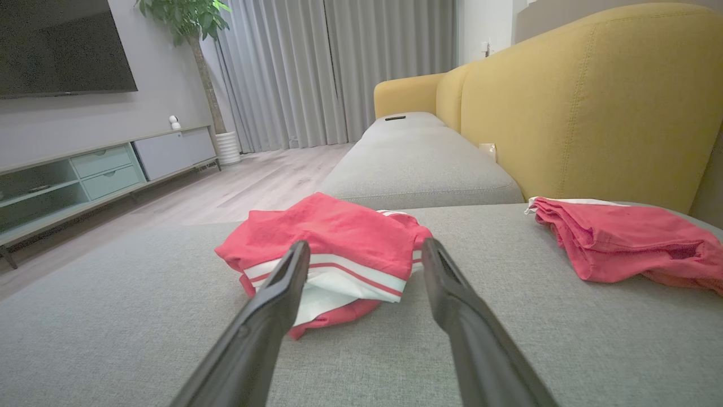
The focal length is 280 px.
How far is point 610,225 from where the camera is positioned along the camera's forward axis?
0.260 meters

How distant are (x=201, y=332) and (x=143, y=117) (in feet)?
10.486

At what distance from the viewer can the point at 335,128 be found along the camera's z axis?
12.650ft

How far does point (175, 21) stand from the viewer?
8.777 ft

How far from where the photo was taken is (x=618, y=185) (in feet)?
1.779

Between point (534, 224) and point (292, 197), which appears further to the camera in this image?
point (292, 197)

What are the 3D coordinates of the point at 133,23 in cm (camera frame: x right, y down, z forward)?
(-212.2, -188.1, 245.1)

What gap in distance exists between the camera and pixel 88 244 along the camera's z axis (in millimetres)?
1572

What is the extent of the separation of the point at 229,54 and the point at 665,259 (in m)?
4.603

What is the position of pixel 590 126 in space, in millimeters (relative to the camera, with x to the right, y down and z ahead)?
(435, -189, 514)

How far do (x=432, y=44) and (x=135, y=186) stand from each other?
11.226ft

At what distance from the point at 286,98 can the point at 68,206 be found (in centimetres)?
277.7

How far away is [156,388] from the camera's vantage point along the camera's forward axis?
0.219 metres

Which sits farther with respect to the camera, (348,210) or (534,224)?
(534,224)

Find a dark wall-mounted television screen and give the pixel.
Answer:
(56, 45)

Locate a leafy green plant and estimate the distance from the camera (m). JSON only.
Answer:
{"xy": [192, 22], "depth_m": 2.812}

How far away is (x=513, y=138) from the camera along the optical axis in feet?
2.541

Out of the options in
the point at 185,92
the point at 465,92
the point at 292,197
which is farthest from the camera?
the point at 185,92

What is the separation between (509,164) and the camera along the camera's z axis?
801 mm
